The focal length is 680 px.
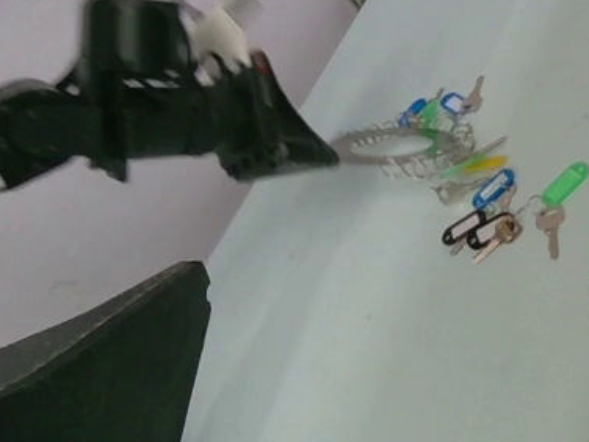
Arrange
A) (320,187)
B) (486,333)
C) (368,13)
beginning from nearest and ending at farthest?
(486,333)
(320,187)
(368,13)

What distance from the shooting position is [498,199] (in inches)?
23.51

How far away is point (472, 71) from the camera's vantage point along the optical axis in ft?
2.415

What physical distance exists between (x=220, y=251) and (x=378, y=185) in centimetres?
26.9

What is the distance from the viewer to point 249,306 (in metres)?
0.798

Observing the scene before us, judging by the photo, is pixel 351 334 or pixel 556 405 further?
pixel 351 334

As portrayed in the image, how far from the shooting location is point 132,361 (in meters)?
0.113

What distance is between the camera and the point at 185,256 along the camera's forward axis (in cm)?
98.6

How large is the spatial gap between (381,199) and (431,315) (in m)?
0.180

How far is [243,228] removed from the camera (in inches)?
35.64

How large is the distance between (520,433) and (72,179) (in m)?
0.644

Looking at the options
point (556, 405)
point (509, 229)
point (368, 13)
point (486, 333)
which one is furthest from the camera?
point (368, 13)

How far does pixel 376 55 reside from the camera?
910 millimetres

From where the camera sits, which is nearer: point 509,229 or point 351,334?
point 509,229

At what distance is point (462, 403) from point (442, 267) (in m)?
0.136

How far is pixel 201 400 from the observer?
76.5cm

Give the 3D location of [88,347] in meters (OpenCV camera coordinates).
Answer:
(-0.028, 0.017, 0.100)

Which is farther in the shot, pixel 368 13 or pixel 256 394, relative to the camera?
pixel 368 13

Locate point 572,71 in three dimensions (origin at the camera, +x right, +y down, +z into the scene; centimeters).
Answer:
(27.1, -14.6, 61.8)

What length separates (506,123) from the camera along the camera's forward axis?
64.7 cm

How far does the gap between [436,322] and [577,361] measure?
143 millimetres

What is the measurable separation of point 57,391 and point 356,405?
0.529 m

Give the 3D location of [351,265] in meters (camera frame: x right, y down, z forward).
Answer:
(0.062, 0.046, 0.704)
